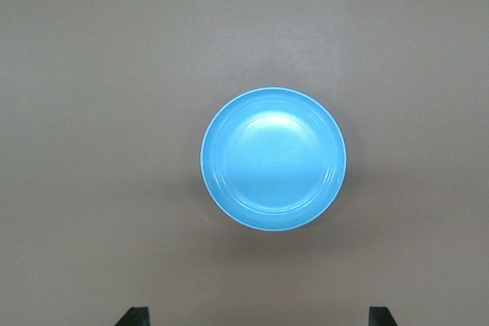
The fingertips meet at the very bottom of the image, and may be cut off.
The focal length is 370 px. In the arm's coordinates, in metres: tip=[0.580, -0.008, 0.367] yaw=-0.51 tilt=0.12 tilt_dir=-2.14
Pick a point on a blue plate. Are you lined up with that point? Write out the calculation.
Blue plate: pixel (273, 158)
Where the gripper would land: (278, 166)
Error right in the picture ≈ -0.006 m
Error up in the picture ≈ 0.011 m
Picture right, in the arm's axes = (cos(yaw), sin(yaw)) = (cos(-0.51), sin(-0.51)) = (0.873, -0.488)
Picture up, in the arm's axes = (-sin(yaw), cos(yaw)) = (0.488, 0.873)
Move = error right × picture right + error up × picture up = -0.006 × (0.873, -0.488) + 0.011 × (0.488, 0.873) = (0.000, 0.013) m
Target = tip + move = (0.580, -0.008) + (0.000, 0.013) = (0.580, 0.005) m
Length of the move = √(0.000² + 0.013²) = 0.013 m
Lined up (within 0.02 m)? 0.013 < 0.02, so yes
